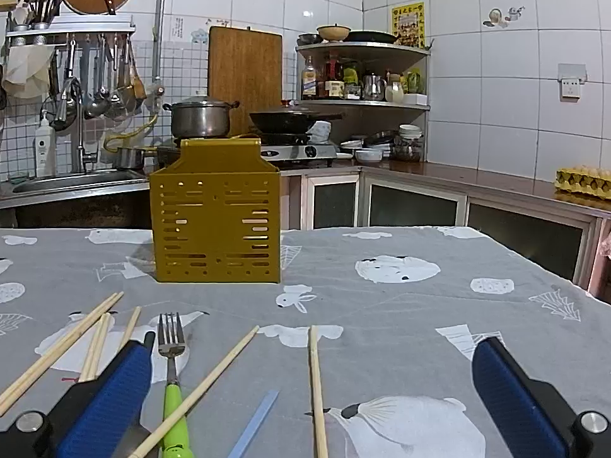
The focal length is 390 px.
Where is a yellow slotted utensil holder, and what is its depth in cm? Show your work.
Position in the image: (215, 222)
Endpoints: (150, 209), (279, 210)
Size in pixels = sqrt((279 - 150)^2 + (210 - 209)^2) = 129 px
Physical size ≈ 14.9 cm
Depth = focal length * physical size / size in pixels = 390 * 14.9 / 129 = 45.0 cm
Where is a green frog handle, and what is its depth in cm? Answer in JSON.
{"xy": [171, 399], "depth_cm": 22.7}
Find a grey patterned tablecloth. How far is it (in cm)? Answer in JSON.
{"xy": [434, 317], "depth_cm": 36.7}
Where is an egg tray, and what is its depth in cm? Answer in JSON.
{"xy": [593, 182], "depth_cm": 116.6}
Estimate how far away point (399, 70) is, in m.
2.070
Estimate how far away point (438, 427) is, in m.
0.217
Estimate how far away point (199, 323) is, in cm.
34.6
